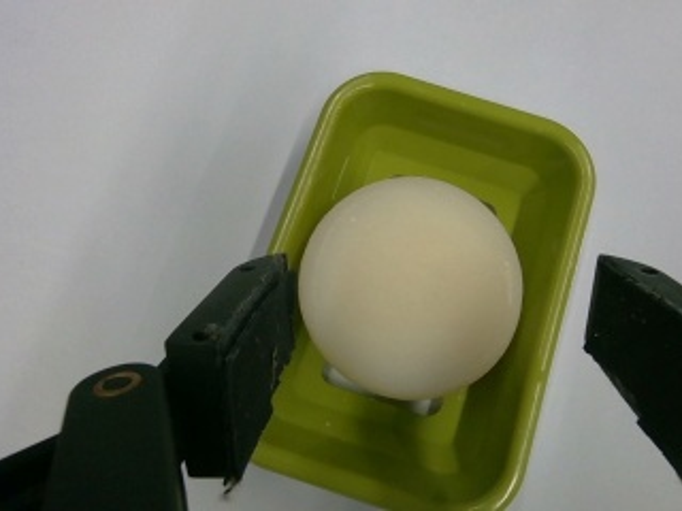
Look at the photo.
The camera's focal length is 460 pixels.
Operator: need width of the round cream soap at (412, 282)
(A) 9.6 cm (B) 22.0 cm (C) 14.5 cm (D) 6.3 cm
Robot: D
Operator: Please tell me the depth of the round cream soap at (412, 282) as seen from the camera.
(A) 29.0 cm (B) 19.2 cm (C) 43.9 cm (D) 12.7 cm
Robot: D
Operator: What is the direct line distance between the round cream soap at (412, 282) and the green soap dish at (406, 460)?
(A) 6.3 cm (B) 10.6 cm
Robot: A
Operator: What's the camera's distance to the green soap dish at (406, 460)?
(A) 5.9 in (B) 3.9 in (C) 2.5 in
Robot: A
